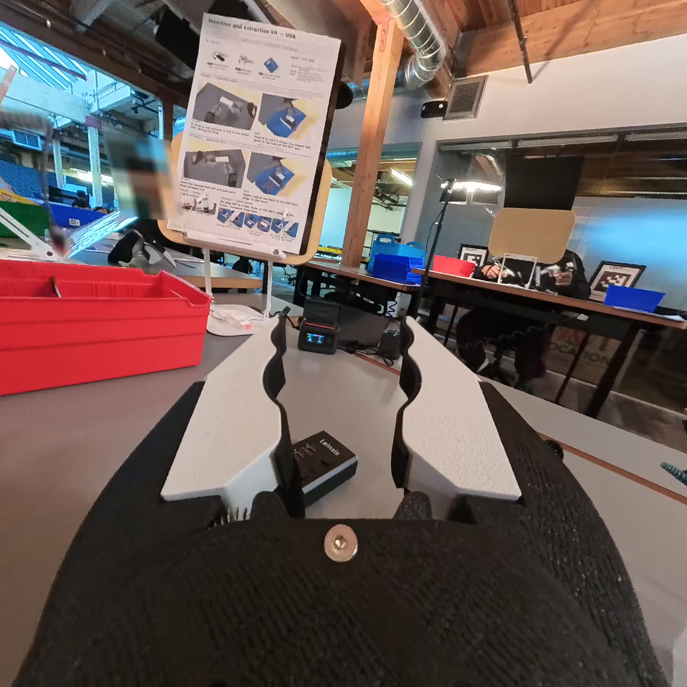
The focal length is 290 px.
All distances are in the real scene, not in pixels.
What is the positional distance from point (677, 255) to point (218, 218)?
3913 mm

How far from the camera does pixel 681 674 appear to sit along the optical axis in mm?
167

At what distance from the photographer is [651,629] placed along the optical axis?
0.187 m

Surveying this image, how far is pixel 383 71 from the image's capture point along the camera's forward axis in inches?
103.71

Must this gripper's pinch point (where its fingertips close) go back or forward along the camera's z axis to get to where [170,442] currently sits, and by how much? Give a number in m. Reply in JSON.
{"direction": "back", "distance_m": 0.080}

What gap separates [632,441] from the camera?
0.440m

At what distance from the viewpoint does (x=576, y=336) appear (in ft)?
9.883

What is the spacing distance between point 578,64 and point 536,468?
443.2 centimetres

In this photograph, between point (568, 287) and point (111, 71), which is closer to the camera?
point (568, 287)

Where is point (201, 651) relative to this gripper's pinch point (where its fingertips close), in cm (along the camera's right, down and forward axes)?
(-1.9, 5.6, -11.4)

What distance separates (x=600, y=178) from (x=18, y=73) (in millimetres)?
8166

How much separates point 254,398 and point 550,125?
4268 mm

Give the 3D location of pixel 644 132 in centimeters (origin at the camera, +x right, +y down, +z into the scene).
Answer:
(275.5, -192.7, 263.7)

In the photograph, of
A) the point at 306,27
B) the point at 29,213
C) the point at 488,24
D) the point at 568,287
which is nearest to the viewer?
the point at 29,213

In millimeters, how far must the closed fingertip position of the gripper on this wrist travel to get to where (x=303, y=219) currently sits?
506

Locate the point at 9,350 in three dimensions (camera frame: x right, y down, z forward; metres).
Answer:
(-0.312, 0.007, 0.269)

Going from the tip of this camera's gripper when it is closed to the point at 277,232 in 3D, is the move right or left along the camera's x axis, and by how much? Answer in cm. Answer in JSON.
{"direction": "left", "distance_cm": 13.6}

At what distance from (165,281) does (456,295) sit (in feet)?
5.070

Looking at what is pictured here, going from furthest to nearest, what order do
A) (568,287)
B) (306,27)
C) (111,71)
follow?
1. (111,71)
2. (306,27)
3. (568,287)

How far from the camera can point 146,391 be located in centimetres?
33.5

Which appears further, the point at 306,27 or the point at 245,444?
the point at 306,27

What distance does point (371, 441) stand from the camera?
0.324 m

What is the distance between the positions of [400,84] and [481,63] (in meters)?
1.051

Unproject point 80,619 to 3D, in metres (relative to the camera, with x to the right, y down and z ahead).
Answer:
(-0.041, 0.043, 0.045)

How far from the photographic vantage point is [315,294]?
110.82 inches

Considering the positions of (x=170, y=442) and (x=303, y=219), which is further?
(x=303, y=219)

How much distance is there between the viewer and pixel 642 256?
2.764 metres
